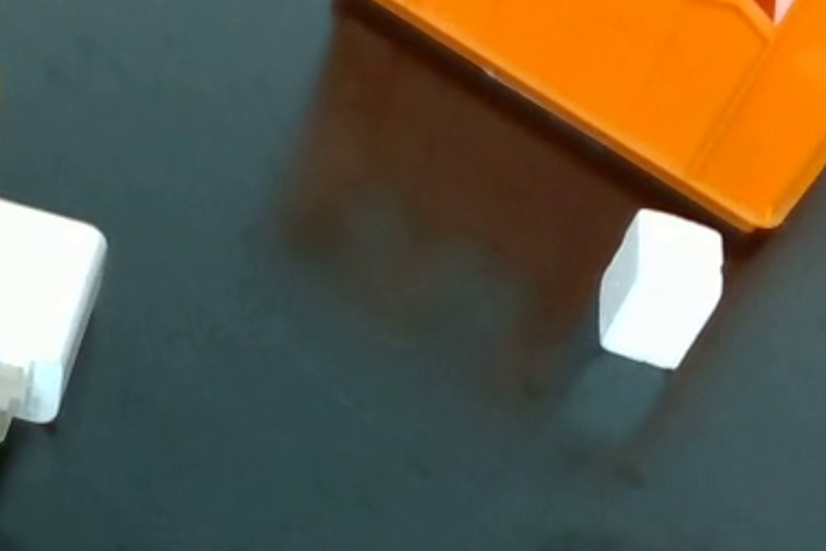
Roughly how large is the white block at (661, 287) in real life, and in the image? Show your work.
Actual size ≈ 4.6 cm
Edges: (637, 361), (684, 221)
Size in pixels = sqrt((684 - 637)^2 + (361 - 221)^2) = 148 px
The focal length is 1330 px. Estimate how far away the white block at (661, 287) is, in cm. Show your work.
Depth = focal length * actual size / size in pixels = 1330 * 4.6 / 148 = 41.3 cm
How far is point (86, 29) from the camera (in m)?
0.460
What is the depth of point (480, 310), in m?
0.417
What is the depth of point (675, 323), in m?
0.412
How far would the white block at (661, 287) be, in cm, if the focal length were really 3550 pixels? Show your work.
Depth = focal length * actual size / size in pixels = 3550 * 4.6 / 148 = 110.3 cm
